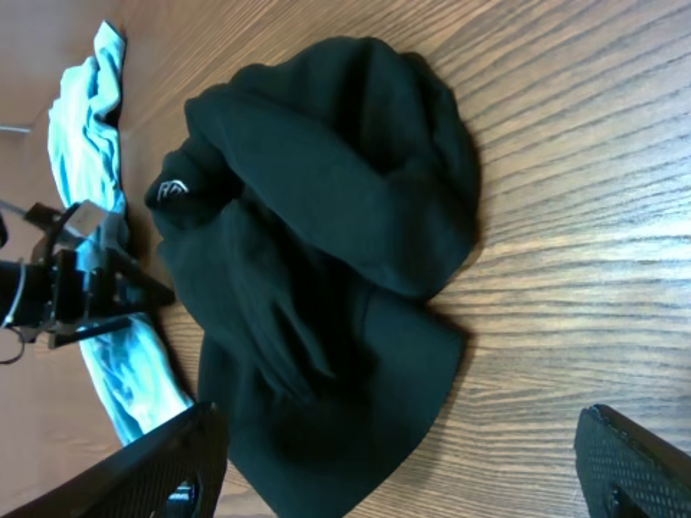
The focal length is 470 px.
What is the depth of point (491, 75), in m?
0.24
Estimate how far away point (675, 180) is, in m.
0.19
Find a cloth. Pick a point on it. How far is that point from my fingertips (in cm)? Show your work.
Where the fingertips would meet: at (399, 428), depth: about 9.5 cm
Cloth: at (313, 193), depth: about 21.9 cm
Ahead = object depth - fingertip depth = 21.9 - 9.5 = 12.4 cm
Right of the fingertips: about -4.1 cm
Down from the fingertips: about -6.4 cm
Total distance = sqrt(ahead^2 + right^2 + down^2) = sqrt(12.4^2 + (-4.1)^2 + (-6.4)^2) = 14.5 cm
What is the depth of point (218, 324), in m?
0.26
